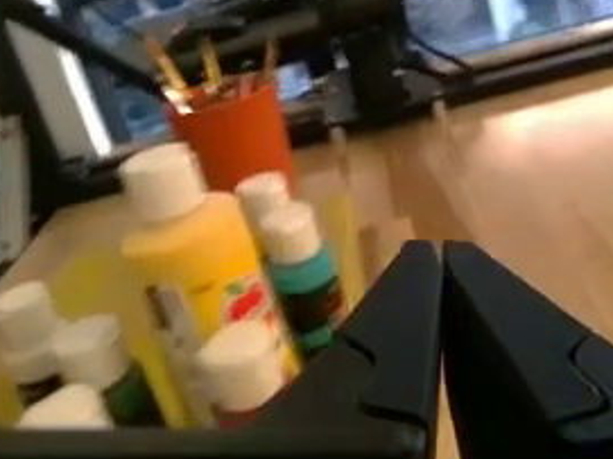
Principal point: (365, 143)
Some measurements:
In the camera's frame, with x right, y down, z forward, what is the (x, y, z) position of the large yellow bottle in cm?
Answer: -7.0, 4.3, 27.4
